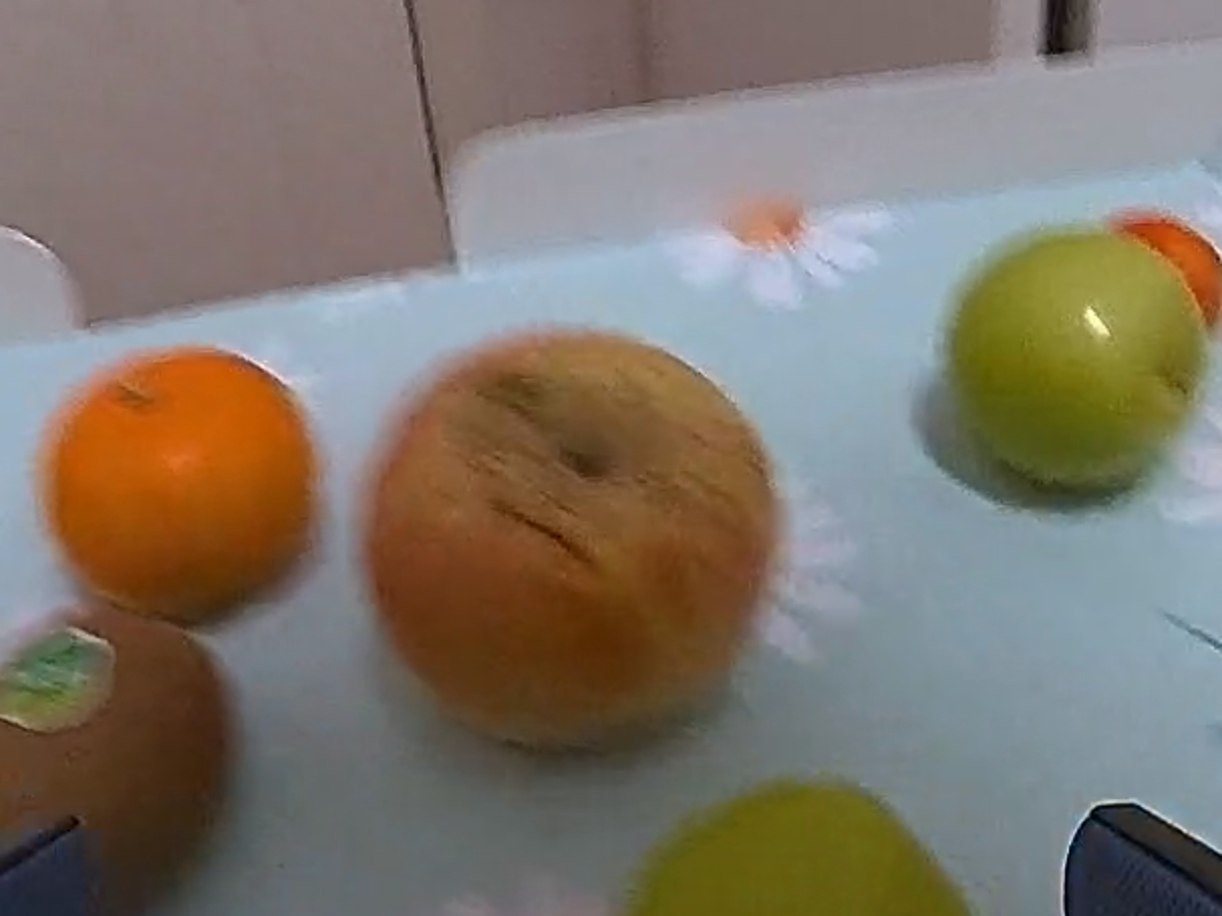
Could you tell me the width of the large round orange near (182, 484) (mm)? Tell me briefly. About 56 mm.
